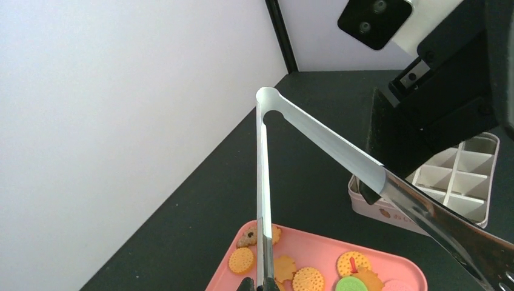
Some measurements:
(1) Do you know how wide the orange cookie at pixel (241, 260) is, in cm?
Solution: Approx. 4.7 cm.
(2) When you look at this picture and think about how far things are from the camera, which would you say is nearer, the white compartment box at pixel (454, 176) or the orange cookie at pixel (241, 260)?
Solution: The white compartment box.
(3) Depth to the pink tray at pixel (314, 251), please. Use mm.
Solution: Approx. 427 mm.
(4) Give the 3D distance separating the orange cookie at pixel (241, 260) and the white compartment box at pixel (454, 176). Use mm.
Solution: Approx. 359 mm.
